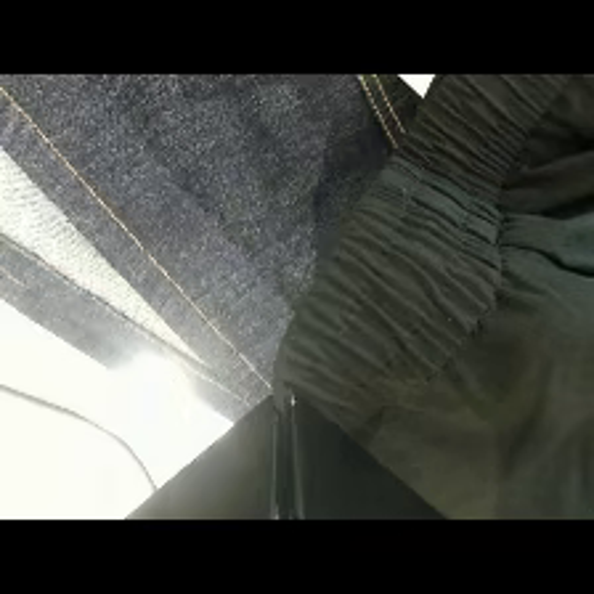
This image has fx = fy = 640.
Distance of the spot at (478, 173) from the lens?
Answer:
28.4 centimetres, roughly.
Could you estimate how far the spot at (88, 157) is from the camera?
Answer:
Close to 25.1 centimetres.
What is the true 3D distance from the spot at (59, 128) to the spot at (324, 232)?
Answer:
approx 12.3 centimetres
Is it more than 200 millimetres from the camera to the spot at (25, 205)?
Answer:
Yes.
